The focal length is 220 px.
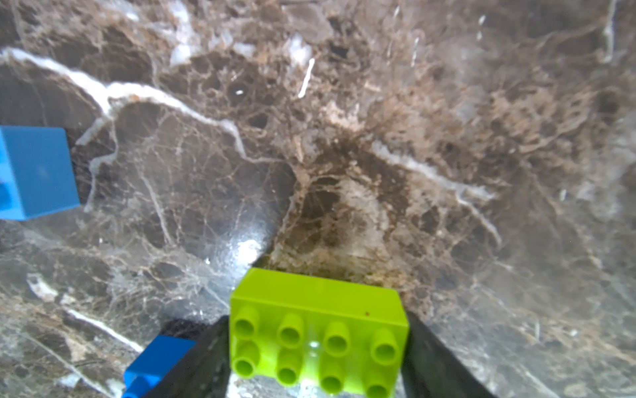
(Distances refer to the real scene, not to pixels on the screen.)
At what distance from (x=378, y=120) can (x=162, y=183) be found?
0.299 ft

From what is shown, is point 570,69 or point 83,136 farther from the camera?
point 83,136

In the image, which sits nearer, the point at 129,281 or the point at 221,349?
the point at 221,349

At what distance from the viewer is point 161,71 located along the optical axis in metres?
0.084

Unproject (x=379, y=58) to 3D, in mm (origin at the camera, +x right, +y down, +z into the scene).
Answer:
(21, -45, 76)

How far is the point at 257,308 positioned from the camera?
7.9 centimetres

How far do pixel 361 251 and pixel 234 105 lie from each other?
7.3cm

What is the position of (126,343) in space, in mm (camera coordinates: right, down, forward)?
(-101, 71, 118)

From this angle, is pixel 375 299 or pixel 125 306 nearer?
pixel 375 299

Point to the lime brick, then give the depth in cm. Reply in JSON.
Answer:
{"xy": [318, 331], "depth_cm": 7.8}

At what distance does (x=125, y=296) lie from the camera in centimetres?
11.0

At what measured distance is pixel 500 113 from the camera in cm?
7.6

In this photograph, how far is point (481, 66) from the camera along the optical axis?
73 millimetres

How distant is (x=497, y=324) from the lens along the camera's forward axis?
9.3 cm

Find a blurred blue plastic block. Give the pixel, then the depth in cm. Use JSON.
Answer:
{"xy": [154, 358], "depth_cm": 10.2}

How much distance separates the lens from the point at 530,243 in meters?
0.085

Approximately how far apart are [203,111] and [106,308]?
0.109 metres

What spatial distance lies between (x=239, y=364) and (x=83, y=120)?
0.364 ft

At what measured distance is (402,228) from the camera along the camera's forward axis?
0.290 ft
